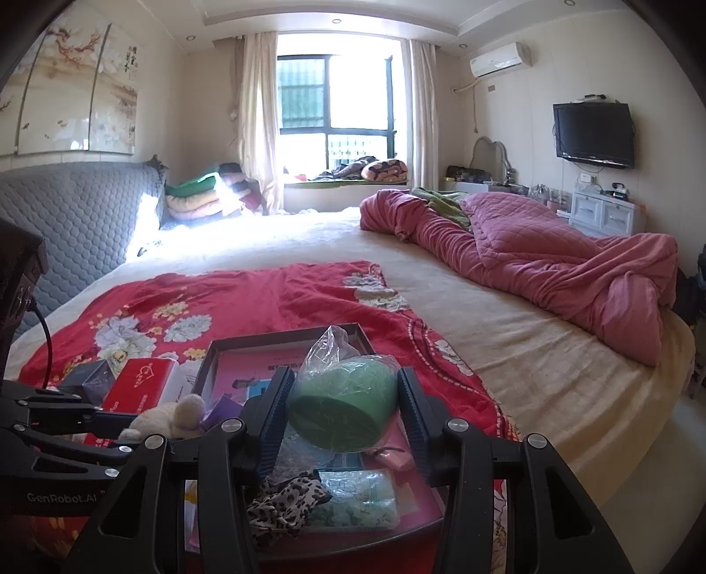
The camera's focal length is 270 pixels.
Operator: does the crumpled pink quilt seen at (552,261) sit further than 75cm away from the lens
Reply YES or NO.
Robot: NO
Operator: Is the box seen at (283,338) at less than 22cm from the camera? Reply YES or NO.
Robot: NO
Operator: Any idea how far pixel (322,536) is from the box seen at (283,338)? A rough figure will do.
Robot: ~28cm
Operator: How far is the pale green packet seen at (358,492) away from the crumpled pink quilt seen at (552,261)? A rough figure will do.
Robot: ~66cm
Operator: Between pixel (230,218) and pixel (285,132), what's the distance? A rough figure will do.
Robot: ~205cm
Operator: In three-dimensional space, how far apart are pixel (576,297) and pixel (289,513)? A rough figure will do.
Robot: ~59cm
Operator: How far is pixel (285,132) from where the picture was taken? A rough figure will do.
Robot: ~304cm
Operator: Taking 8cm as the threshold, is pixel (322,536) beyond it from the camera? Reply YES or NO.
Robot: YES
